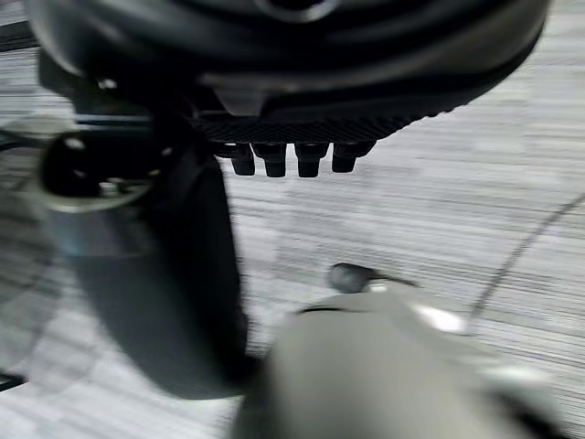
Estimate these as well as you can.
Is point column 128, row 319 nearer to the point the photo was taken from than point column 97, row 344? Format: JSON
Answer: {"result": true}
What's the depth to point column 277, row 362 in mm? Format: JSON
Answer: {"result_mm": 86}
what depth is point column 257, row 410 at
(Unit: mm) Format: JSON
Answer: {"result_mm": 75}
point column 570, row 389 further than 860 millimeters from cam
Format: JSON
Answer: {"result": false}
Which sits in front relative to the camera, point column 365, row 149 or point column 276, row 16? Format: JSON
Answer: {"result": "point column 276, row 16"}
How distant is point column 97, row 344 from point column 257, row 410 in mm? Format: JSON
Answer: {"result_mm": 923}
